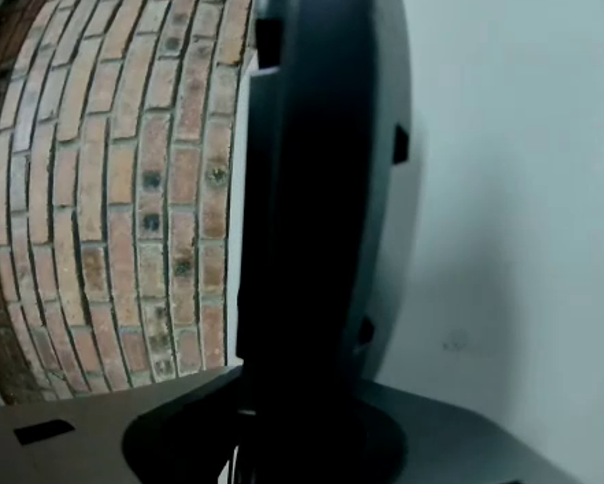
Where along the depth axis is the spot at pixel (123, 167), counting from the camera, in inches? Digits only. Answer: 11.9
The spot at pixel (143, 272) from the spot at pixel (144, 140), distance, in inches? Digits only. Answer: 10.2
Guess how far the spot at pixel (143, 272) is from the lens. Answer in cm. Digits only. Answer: 33.9
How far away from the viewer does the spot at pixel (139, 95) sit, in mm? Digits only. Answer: 294
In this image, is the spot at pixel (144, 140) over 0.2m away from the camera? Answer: Yes
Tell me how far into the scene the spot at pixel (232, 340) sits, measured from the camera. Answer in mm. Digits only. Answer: 444
